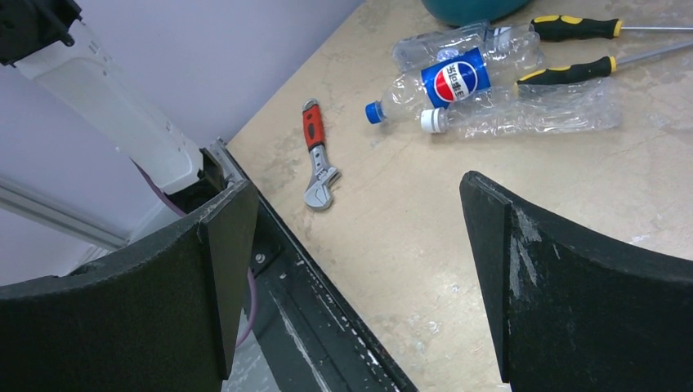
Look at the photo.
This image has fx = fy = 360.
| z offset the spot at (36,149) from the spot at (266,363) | 118 mm. |
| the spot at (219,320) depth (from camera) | 102 mm. |
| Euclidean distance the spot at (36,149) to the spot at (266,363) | 508 mm. |
